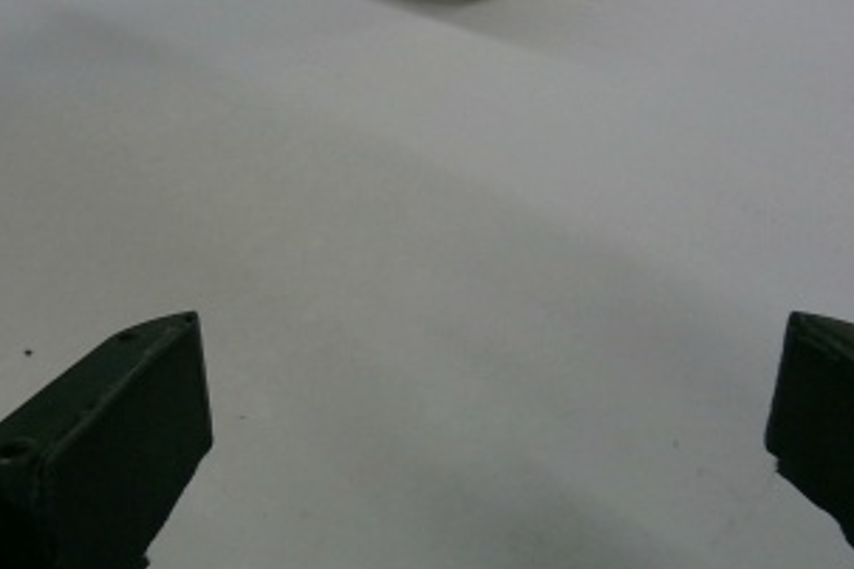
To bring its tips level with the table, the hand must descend 43 millimetres.
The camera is 132 millimetres above the table.
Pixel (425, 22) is 0 millimetres above the table.
